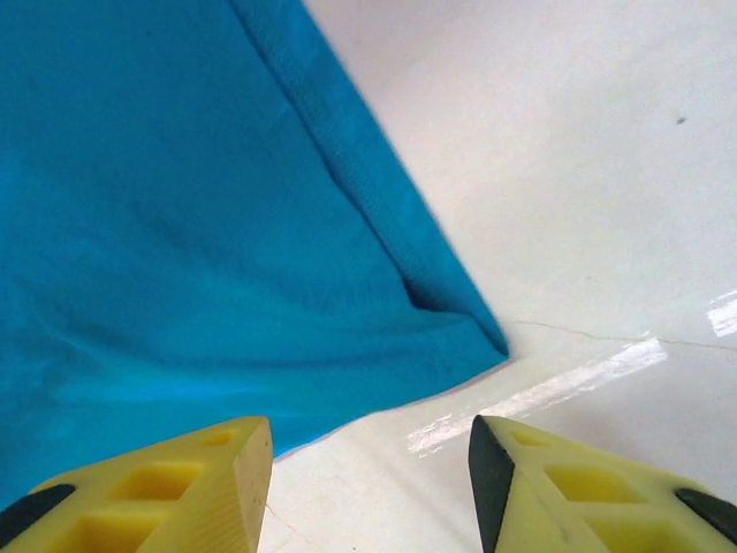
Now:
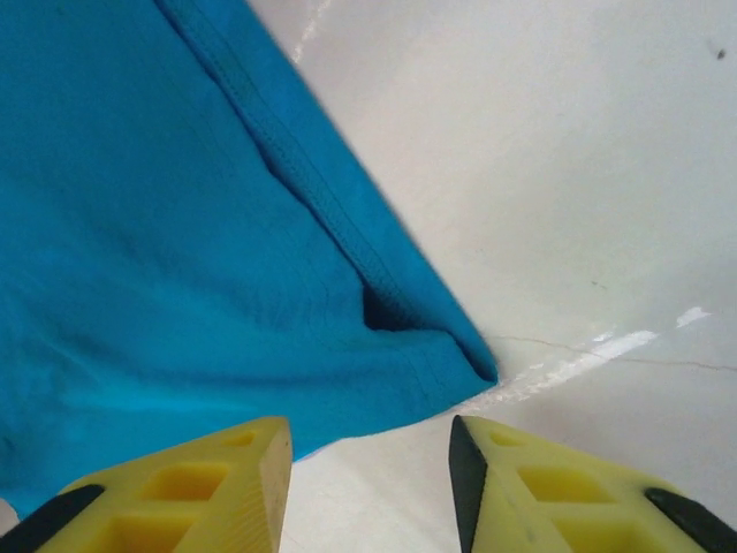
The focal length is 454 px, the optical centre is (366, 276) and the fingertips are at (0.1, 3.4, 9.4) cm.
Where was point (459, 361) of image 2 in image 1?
[479, 340]
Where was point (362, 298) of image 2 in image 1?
[399, 288]
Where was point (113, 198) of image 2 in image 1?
[165, 195]
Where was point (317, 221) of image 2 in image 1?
[366, 223]
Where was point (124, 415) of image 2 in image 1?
[129, 406]
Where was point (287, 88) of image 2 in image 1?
[355, 114]
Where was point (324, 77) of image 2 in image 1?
[386, 108]
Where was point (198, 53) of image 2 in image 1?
[280, 80]
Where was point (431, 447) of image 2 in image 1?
[446, 419]
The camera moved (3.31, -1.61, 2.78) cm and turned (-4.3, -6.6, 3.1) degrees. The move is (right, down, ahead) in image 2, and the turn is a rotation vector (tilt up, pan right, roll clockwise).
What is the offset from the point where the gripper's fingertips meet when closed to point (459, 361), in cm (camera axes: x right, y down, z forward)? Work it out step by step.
Same point in image 1: (479, 340)
Lens distortion: small
Corrected for the turn = (479, 340) rotated by (4.3, 6.6, -3.1) degrees = (538, 299)
Parallax in x = 538 - 459 = 79 px
Pixels from centre = 538 - 366 = 172 px
Depth = (focal length * move right - pixels from centre * move ahead) / parallax = (454 * 3.31 - 172 * 2.78) / 79 = (1502.74 - 478.16) / 79 = 1024.58 / 79 = 13.0 cm
Right of the camera = (x - centre x) * depth / focal length = (459 - 366) * 13.0 / 454 = 2.7 cm
Down from the camera = (y - centre y) * depth / focal length = (361 - 276) * 13.0 / 454 = 2.4 cm
Offset = (right, down, depth) - fingertips = (2.7, 2.4, 13.0) - (0.1, 3.4, 9.4) = (2.6, -1.0, 3.6) cm
Is that point where the fingertips would close? no
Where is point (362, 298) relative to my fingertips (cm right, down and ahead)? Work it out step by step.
Same point in image 1: (399, 288)
Lens distortion: small
Corrected for the turn = (399, 288) rotated by (4.3, 6.6, -3.1) degrees = (452, 251)
Parallax in x = 452 - 362 = 90 px
Pixels from centre = 452 - 366 = 86 px
Depth = (focal length * move right - pixels from centre * move ahead) / parallax = (454 * 3.31 - 86 * 2.78) / 90 = (1502.74 - 239.08) / 90 = 1263.66 / 90 = 14.0 cm
Right of the camera = (x - centre x) * depth / focal length = (362 - 366) * 14.0 / 454 = -0.1 cm
Down from the camera = (y - centre y) * depth / focal length = (298 - 276) * 14.0 / 454 = 0.7 cm
Offset = (right, down, depth) - fingertips = (-0.1, 0.7, 14.0) - (0.1, 3.4, 9.4) = (-0.2, -2.7, 4.6) cm
Is that point where the fingertips would close? no
